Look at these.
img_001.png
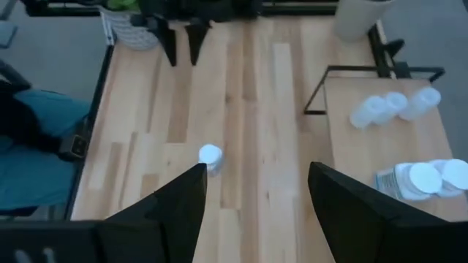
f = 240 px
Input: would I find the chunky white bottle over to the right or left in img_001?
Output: right
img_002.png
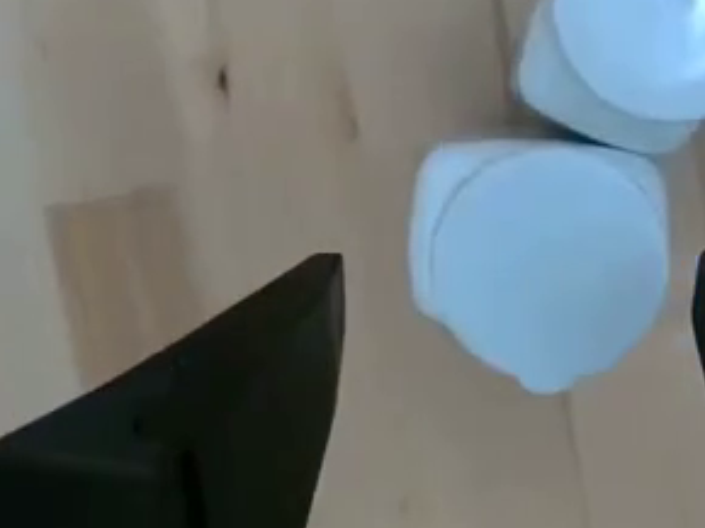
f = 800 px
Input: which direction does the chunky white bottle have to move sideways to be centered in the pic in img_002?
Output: left
